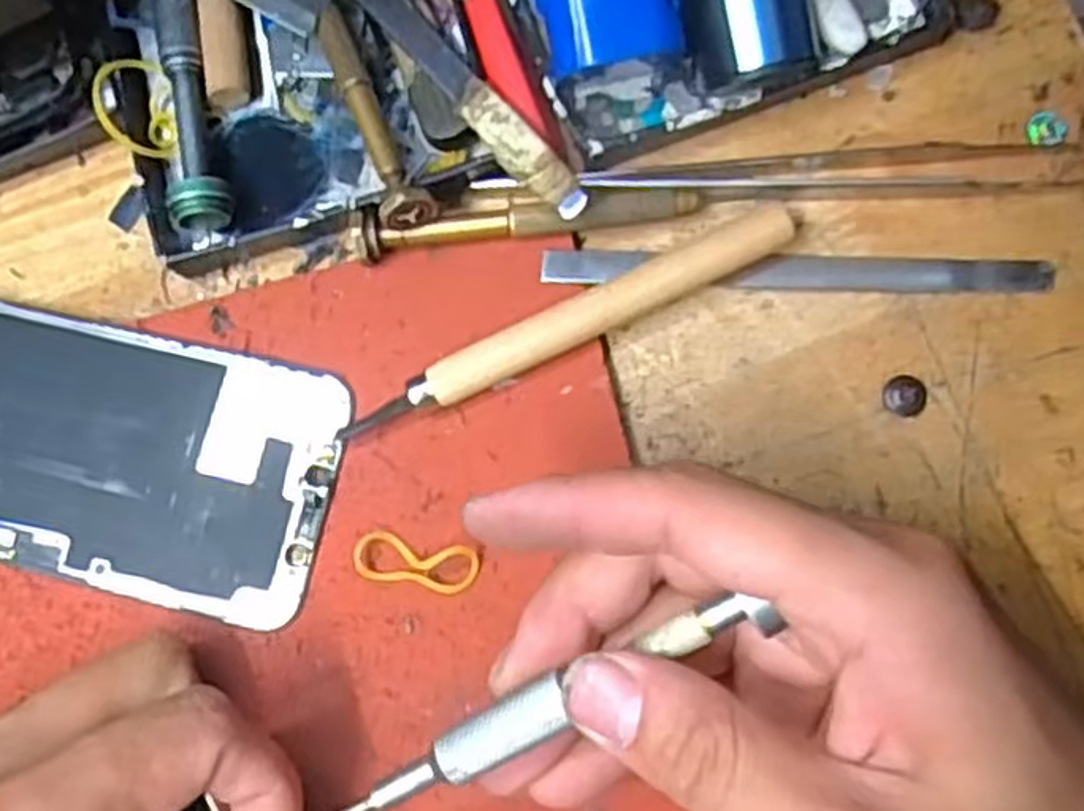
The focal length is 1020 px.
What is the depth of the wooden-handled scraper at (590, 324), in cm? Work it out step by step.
Edges: (340, 433), (795, 217)
True size ≈ 13.0 cm
Size in pixels = √((795 − 340)² + (433 − 217)²) = 504 px
Distance from the camera = focal length × true size / size in pixels = 1020 × 13.0 / 504 = 26.3 cm
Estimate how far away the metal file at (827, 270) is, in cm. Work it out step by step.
Edges: (539, 267), (1054, 280)
True size ≈ 13.5 cm
Size in pixels = √((1054 − 539)² + (280 − 267)²) = 515 px
Distance from the camera = focal length × true size / size in pixels = 1020 × 13.5 / 515 = 26.7 cm
